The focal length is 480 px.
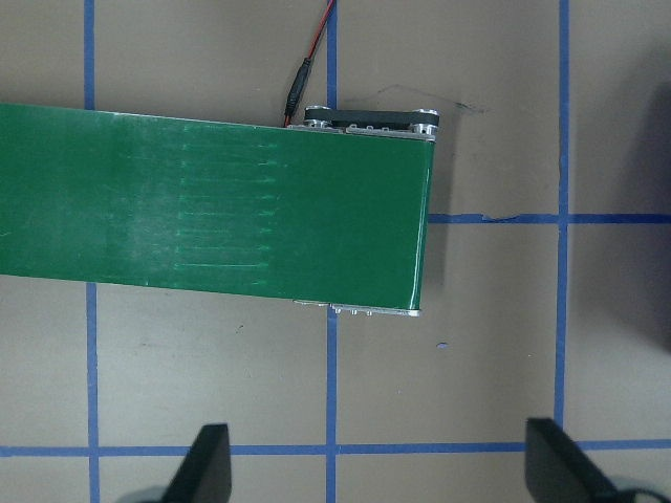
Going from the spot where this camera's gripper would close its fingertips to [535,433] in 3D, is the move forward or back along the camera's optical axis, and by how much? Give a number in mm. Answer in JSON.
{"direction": "back", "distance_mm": 21}

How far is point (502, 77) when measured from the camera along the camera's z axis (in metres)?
0.494

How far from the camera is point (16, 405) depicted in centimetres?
49.2

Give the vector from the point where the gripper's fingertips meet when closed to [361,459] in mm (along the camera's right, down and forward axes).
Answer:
(9, 160, 345)

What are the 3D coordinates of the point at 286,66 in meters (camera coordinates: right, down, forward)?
(-0.055, -0.183, 0.487)

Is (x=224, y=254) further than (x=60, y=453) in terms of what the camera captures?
No

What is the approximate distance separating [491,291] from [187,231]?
1.005 ft

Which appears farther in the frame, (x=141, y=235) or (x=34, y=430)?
(x=34, y=430)

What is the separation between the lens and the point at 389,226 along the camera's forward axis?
1.408ft

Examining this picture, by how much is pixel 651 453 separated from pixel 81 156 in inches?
25.18

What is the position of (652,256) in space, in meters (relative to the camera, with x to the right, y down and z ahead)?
(0.325, 0.008, 0.505)

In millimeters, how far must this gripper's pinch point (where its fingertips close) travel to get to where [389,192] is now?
292

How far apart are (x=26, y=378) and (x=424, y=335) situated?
16.08 inches

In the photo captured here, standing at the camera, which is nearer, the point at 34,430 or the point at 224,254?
the point at 224,254

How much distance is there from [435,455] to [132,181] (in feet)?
1.318

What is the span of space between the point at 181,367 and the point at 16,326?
6.77 inches

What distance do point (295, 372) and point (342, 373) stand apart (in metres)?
0.049

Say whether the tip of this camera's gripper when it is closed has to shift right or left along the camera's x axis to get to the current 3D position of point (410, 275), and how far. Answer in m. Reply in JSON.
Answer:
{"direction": "right", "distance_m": 0.050}

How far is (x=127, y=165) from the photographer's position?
1.390 ft

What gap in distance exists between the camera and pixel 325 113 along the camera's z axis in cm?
44.4

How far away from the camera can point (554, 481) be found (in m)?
0.126

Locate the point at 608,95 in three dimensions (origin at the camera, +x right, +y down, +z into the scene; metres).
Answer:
(0.274, -0.157, 0.497)

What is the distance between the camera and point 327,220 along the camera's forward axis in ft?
1.404

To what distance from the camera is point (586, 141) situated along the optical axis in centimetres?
49.8

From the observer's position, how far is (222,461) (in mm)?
137
